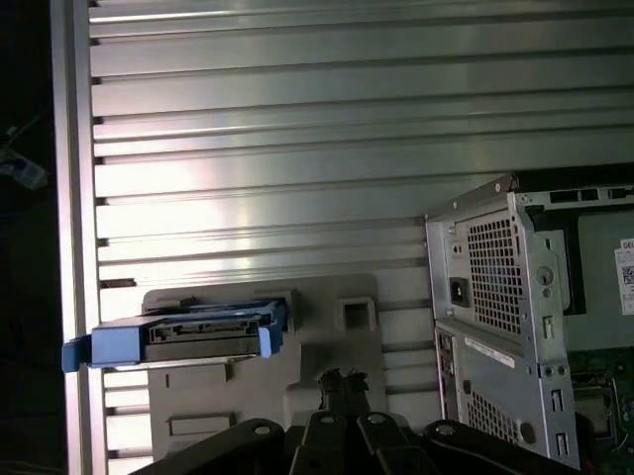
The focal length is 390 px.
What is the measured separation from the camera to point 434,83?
0.385 m

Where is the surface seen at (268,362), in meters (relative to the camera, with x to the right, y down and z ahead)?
(-0.044, 0.111, 0.359)

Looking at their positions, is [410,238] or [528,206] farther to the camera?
[410,238]

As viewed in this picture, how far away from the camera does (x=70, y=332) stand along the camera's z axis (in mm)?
366

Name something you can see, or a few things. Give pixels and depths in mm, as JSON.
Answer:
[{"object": "grey fixture", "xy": [327, 346], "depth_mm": 363}, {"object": "disk", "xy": [203, 332], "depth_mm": 218}]

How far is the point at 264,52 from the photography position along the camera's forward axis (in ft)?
1.258

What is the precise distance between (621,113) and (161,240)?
47.1cm

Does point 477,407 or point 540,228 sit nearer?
point 540,228

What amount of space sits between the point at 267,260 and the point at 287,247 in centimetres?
2.2

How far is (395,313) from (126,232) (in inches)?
10.57

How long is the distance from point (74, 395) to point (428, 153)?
40.7cm

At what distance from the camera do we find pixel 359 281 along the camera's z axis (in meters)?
0.368

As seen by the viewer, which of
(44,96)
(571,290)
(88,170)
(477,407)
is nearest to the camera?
(571,290)

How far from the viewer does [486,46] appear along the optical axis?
0.388m

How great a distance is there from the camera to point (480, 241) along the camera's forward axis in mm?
287

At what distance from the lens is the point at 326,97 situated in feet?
1.254

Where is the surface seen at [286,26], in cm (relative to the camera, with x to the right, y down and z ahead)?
(-3.0, -21.4, 38.5)

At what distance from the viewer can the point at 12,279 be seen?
115.9 cm
